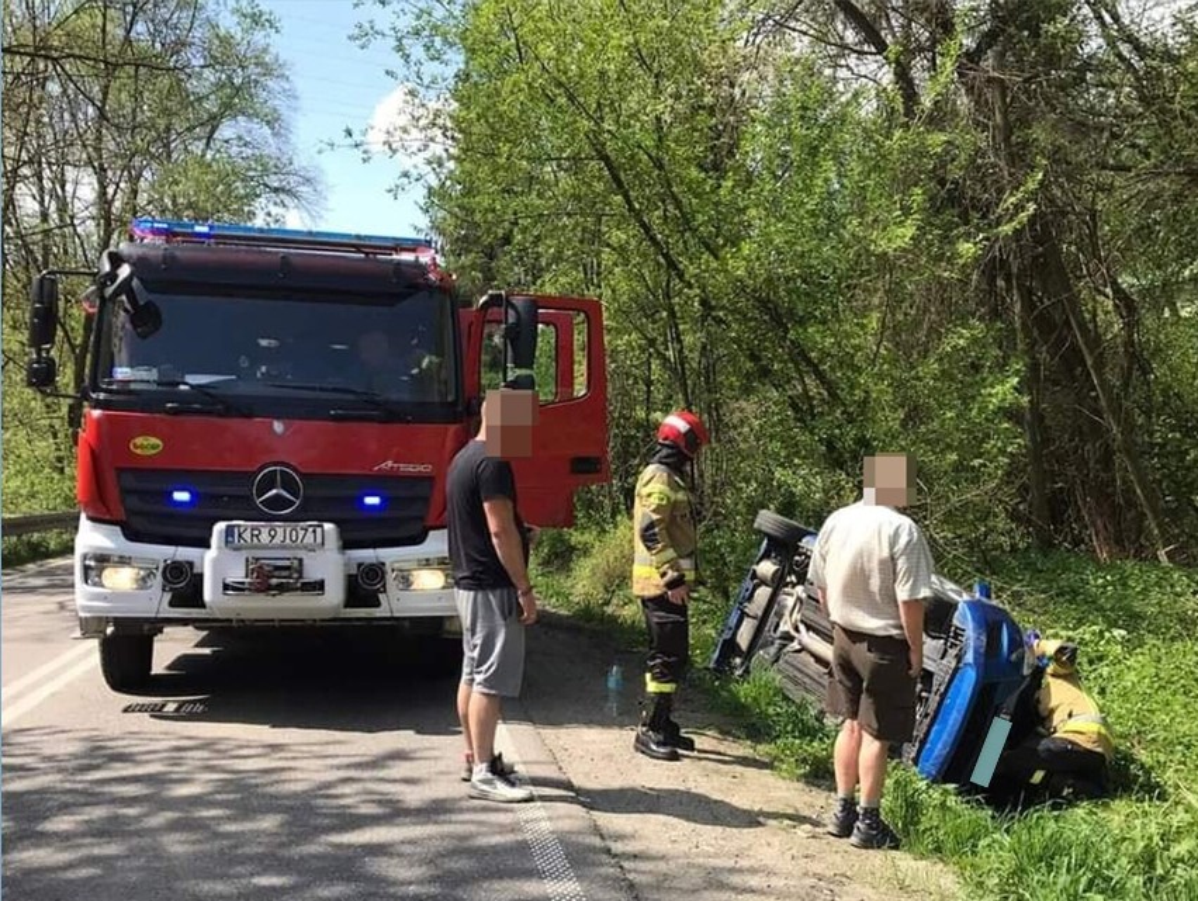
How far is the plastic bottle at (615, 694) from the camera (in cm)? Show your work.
Edge pixels: (615, 663), (614, 718)
True size ≈ 36.3 cm
Size in the image = √((615 − 614)² + (718 − 663)²) = 55 px
Focal length ≈ 1100 px
Depth = focal length × true size / size in the image = 1100 × 36.3 / 55 = 726.0 cm
